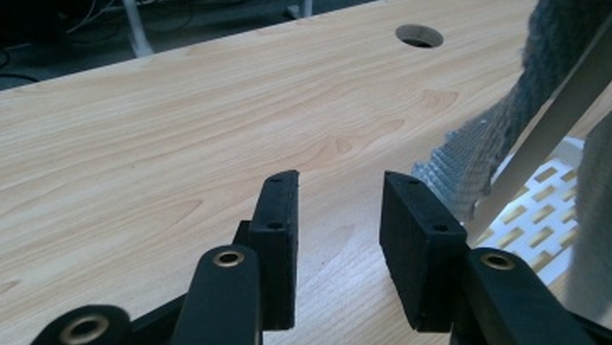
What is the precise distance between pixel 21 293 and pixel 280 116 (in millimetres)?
189

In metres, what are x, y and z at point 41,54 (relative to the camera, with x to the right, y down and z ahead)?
(-1.033, -0.460, 1.428)

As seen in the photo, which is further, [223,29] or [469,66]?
[223,29]

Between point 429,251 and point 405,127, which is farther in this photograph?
point 405,127

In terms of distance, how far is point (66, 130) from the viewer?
0.257m

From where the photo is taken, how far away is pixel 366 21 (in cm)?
39.6

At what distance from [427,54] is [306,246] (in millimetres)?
246

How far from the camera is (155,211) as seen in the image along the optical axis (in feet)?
0.711

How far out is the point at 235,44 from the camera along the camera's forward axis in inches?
13.64

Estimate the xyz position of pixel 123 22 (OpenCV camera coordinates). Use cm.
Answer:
(-80.3, -66.1, 162.2)

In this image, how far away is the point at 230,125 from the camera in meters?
0.271

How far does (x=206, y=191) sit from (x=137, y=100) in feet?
0.364

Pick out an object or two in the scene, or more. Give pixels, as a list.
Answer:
- towel [489,148]
- white rod [574,98]

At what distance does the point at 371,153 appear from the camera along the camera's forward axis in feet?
0.854

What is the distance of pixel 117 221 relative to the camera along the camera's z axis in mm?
210

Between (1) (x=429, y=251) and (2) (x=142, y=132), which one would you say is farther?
(2) (x=142, y=132)

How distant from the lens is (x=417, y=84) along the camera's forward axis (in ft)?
1.053

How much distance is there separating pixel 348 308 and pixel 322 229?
49mm
